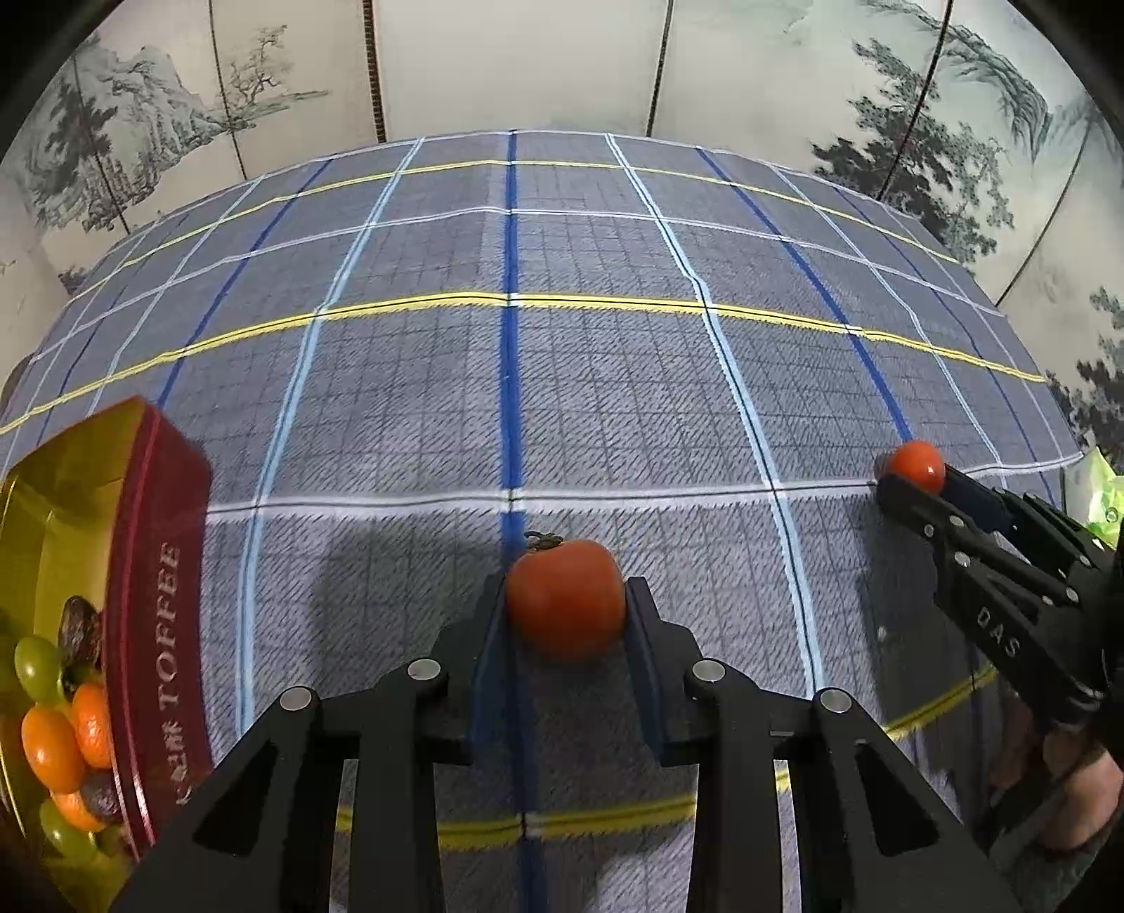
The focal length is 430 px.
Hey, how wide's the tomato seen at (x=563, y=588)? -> Approximately 1.2 in
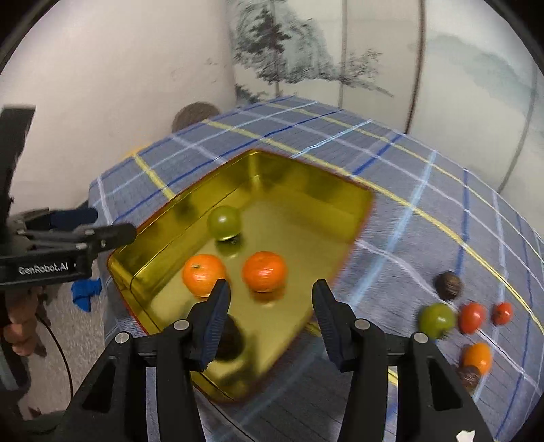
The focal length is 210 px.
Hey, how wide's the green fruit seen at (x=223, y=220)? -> Approximately 1.4 in
